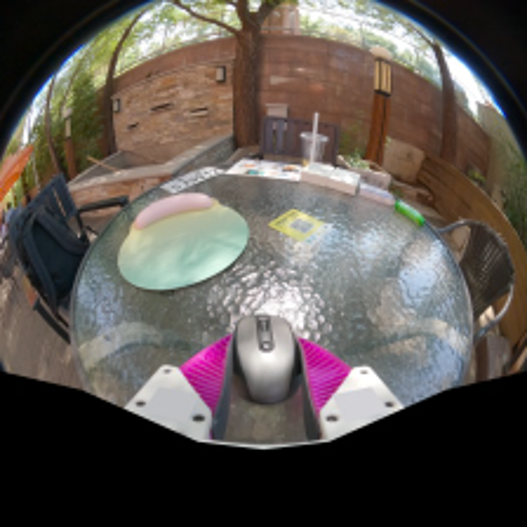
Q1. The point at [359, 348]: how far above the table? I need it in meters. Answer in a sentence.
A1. Its height is 0.000 m.

